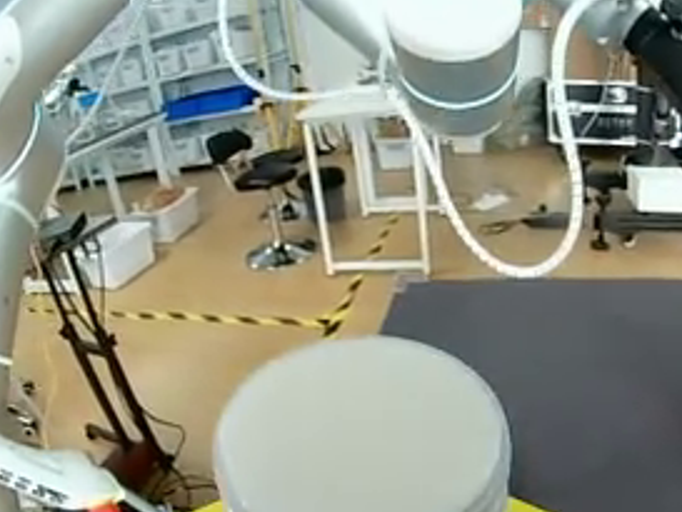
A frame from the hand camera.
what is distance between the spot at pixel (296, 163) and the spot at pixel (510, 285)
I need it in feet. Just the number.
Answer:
7.0
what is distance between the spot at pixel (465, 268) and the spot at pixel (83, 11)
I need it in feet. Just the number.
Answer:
6.7
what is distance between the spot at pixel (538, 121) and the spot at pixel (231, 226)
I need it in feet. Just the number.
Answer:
7.7
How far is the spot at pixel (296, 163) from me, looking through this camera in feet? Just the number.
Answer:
8.5
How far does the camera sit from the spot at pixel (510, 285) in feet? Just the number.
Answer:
1.9
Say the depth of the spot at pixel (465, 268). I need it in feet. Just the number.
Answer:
7.5
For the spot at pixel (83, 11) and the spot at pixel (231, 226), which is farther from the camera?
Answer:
spot at pixel (231, 226)
